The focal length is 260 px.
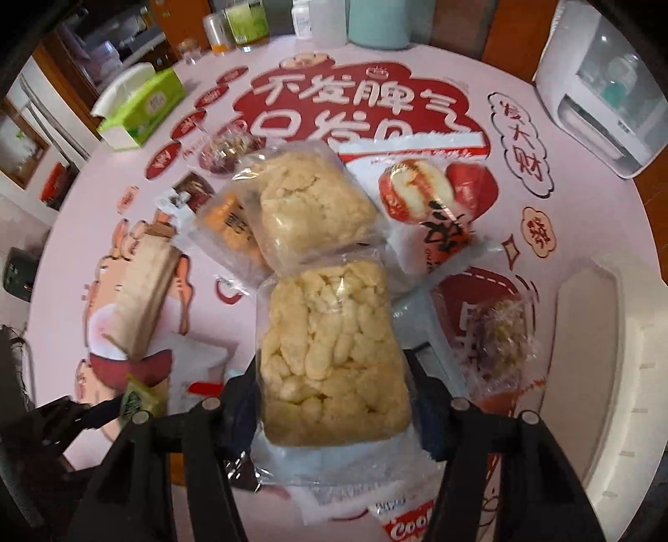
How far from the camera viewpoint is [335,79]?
25.9 centimetres

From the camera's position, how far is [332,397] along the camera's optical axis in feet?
0.281

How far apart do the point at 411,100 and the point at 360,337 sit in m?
0.300

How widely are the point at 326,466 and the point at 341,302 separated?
98mm

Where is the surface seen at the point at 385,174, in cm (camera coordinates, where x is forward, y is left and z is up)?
(13.2, -2.9, 6.4)

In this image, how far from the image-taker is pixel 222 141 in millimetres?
198

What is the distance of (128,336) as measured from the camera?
169mm

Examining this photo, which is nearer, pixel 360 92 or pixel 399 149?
pixel 399 149

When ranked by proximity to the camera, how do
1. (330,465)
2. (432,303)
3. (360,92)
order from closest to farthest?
(330,465) < (432,303) < (360,92)

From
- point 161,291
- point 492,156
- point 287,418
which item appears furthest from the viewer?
point 492,156

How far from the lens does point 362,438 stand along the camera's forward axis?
8.2 centimetres

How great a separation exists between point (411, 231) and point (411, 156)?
0.148 feet

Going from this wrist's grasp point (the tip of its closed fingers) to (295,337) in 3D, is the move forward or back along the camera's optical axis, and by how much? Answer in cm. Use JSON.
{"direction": "back", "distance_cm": 3.3}

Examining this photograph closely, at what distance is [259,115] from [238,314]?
0.233 m

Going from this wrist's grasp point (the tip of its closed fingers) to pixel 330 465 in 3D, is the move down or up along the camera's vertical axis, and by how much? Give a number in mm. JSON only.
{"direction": "down", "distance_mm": 65}

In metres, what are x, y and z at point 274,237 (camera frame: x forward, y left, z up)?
(0.131, 0.031, 0.026)

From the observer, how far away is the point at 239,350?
0.176m

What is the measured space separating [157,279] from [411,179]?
8.23 inches

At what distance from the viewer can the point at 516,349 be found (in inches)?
5.37

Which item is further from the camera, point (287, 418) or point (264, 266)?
point (264, 266)

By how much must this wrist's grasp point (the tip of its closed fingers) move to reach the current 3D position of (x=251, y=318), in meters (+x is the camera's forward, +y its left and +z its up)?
(0.053, 0.063, 0.013)

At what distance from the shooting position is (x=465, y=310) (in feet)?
0.573

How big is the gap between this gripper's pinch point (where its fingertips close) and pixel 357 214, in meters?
0.077

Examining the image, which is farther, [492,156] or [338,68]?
[338,68]

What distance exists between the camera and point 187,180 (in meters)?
0.217

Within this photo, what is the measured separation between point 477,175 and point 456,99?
0.777 ft

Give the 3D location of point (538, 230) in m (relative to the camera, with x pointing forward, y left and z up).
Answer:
(0.188, -0.202, 0.056)
